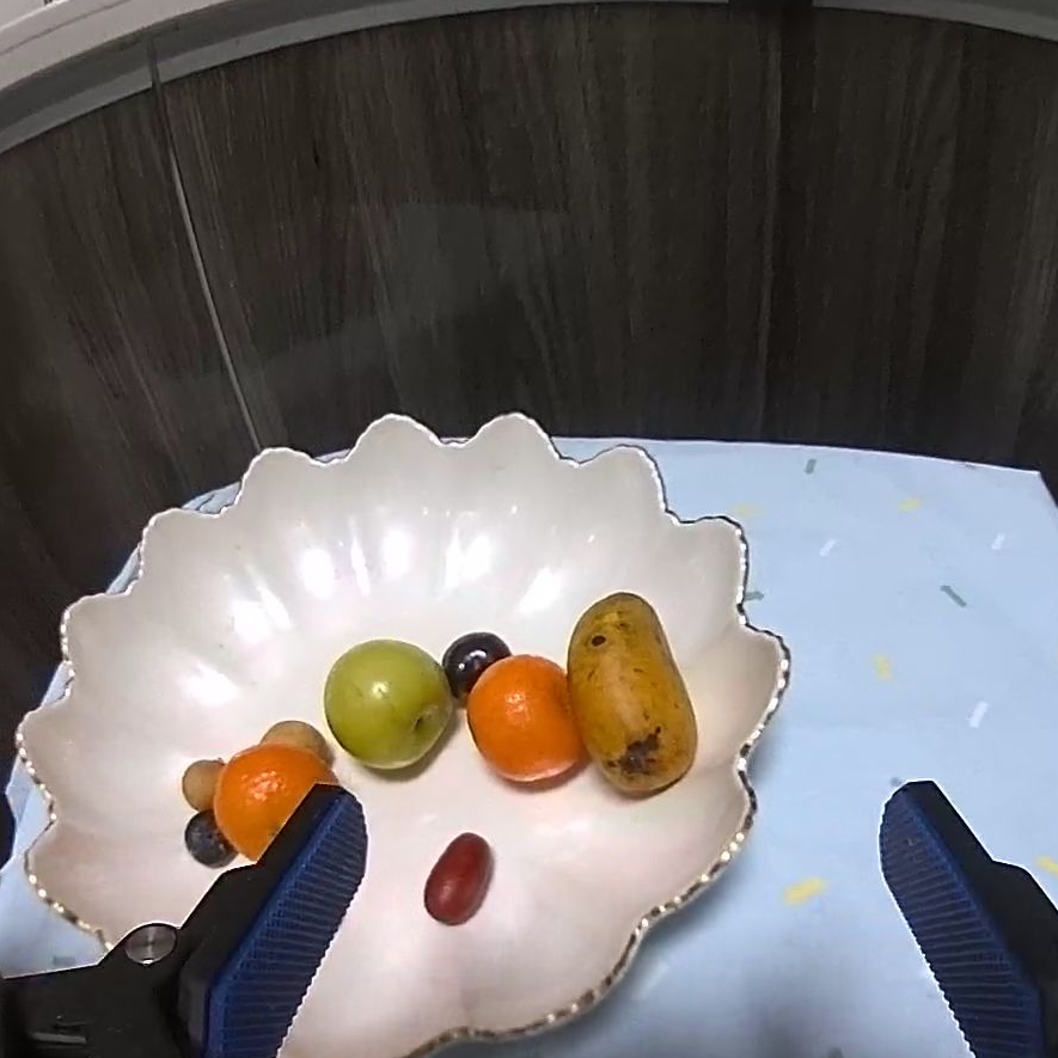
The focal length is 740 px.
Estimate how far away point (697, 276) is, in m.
0.565
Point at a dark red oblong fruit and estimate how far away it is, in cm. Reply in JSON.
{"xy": [462, 878], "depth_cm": 22.5}
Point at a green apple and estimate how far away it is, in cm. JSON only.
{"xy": [387, 693], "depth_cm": 25.0}
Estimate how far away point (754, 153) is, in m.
0.513
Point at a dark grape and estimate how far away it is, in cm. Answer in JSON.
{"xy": [475, 650], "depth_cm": 28.4}
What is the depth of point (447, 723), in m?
0.288
